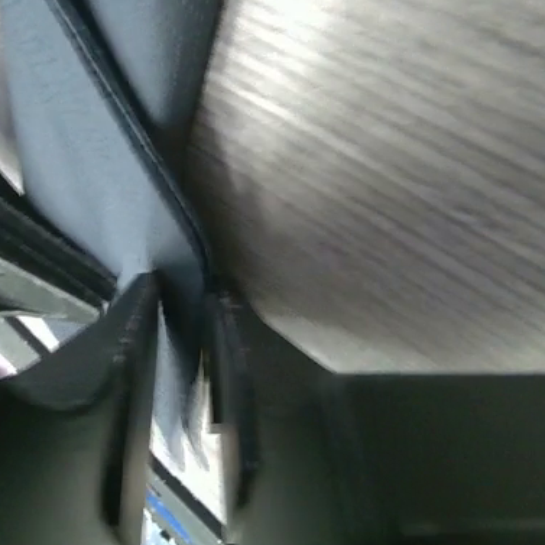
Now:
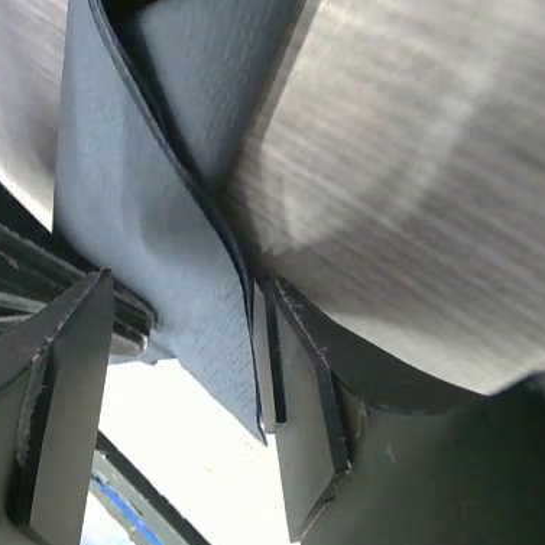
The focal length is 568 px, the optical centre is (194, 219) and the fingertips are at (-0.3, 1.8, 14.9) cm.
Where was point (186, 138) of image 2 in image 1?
[129, 78]
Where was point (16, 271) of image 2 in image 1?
out of view
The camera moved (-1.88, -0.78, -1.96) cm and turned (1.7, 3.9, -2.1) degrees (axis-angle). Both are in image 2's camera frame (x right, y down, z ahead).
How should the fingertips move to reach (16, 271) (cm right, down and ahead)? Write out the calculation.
Same point in image 1: out of view, so can't triangulate
Depth by eye ≈ 16.6 cm
Right of the camera = (x − centre x) × depth ÷ focal length = (16 − 194) × 16.6 ÷ 568 = -5.2 cm
Down from the camera = (y − centre y) × depth ÷ focal length = (271 − 219) × 16.6 ÷ 568 = 1.5 cm
Offset = (right, down, depth) − fingertips = (-5.2, 1.5, 16.6) − (-0.3, 1.8, 14.9) = (-4.9, -0.3, 1.7) cm
Between the fingers? maybe
